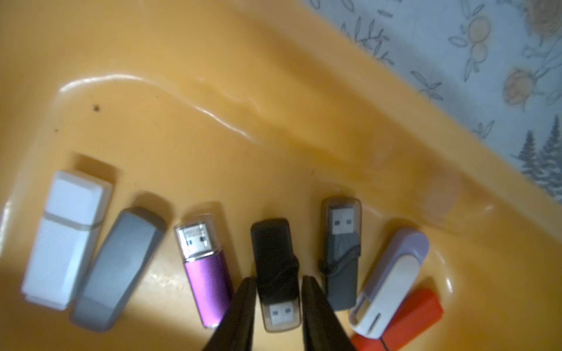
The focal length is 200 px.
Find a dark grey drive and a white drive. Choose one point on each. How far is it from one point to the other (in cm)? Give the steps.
Dark grey drive: pixel (341, 258), depth ≈ 9.6 cm
White drive: pixel (65, 240), depth ≈ 7.9 cm
Difference in the image plane ≈ 11.7 cm
Depth difference = 9.6 - 7.9 = 1.7 cm
Total distance = √(difference in the image plane² + depth difference²) = √(11.7² + 1.7²) = 11.8 cm
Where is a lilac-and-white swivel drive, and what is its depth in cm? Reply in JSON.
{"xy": [392, 282], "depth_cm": 10.0}
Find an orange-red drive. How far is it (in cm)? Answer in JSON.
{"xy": [416, 316], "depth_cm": 11.0}
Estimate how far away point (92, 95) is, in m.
0.080
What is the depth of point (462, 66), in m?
0.103
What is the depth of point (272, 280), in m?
0.093
